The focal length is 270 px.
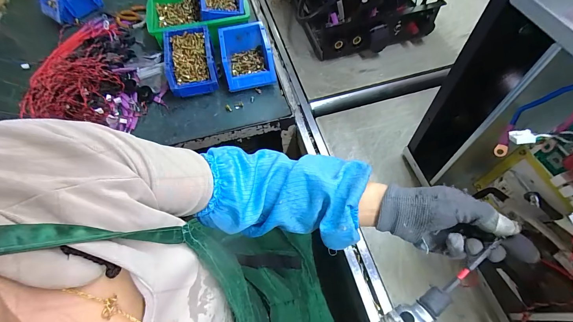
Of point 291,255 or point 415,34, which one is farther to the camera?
point 415,34

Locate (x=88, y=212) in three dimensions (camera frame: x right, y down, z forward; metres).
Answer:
(-0.141, 0.037, 0.192)

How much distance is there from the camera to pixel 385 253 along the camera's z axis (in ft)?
1.480

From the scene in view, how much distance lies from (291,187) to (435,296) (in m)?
0.182

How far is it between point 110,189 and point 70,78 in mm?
528

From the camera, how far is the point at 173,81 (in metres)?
0.579

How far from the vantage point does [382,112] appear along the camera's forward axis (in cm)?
60.0

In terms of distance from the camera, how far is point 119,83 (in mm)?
597

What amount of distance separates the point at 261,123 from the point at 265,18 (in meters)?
0.403

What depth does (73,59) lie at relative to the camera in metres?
0.649

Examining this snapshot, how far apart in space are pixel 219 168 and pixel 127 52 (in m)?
0.560

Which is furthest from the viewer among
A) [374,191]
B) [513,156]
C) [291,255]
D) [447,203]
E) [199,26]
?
[199,26]

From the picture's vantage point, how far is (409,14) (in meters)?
0.627

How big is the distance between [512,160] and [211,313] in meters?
0.439

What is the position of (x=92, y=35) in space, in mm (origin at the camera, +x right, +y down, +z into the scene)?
(-525, -339, 733)

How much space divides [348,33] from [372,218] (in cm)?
49.2

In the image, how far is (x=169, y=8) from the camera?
715mm

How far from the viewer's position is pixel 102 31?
2.410 ft

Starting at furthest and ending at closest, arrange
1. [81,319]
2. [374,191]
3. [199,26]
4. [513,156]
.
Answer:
[199,26], [513,156], [374,191], [81,319]

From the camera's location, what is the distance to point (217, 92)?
623 mm

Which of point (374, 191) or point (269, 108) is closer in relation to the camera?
point (374, 191)

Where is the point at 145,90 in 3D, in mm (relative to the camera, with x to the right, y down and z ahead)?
(-312, -157, 598)

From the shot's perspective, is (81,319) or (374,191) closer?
(81,319)
